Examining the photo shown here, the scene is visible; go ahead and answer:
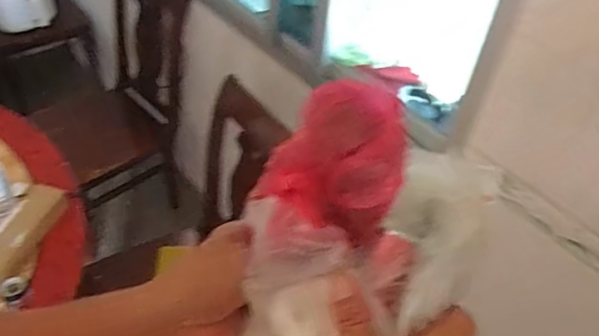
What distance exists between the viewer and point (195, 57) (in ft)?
5.700

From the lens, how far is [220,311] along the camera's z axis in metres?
0.313

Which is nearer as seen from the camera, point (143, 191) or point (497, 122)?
point (497, 122)

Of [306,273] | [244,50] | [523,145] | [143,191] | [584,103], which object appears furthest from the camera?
[143,191]

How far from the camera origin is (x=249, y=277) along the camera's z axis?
0.987 ft

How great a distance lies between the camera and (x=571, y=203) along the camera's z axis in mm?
962

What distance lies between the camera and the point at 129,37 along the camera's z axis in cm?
199.8

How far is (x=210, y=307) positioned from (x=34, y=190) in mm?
1027

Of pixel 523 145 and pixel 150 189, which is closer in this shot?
pixel 523 145

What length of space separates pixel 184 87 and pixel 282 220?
1.605 metres

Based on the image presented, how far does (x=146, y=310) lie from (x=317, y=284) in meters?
0.100

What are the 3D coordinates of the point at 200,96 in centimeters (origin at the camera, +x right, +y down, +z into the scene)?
(-33.9, -24.2, 182.1)

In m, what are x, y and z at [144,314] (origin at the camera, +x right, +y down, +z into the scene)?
(-0.090, 0.085, 0.306)

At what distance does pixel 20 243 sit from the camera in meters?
1.113

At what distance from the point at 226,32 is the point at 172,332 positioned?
144.3cm

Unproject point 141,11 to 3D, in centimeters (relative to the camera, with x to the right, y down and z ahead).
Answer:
(-54.4, -53.8, 184.1)

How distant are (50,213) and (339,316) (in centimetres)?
100.9

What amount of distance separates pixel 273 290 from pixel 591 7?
2.477ft

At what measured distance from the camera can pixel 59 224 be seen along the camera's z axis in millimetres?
1151

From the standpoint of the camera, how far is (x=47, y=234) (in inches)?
44.71

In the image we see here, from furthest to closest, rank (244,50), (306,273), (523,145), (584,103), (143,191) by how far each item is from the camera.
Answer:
(143,191)
(244,50)
(523,145)
(584,103)
(306,273)

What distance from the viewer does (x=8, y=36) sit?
7.211 ft
